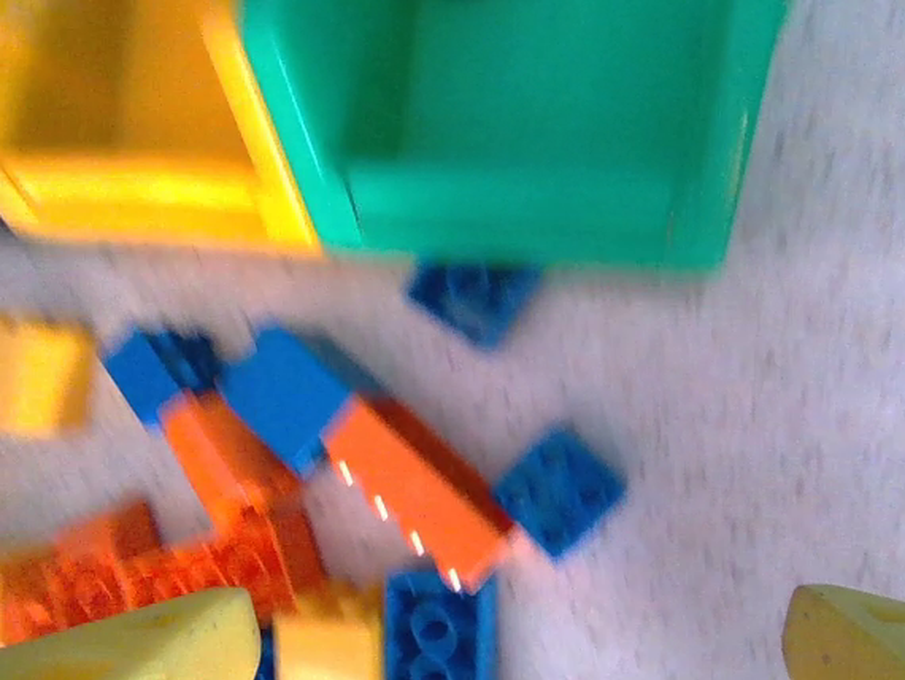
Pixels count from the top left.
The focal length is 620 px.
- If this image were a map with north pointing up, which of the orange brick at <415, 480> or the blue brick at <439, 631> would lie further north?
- the orange brick
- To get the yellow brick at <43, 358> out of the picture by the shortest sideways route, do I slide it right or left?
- left
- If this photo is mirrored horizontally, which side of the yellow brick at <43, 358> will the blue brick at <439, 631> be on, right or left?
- left
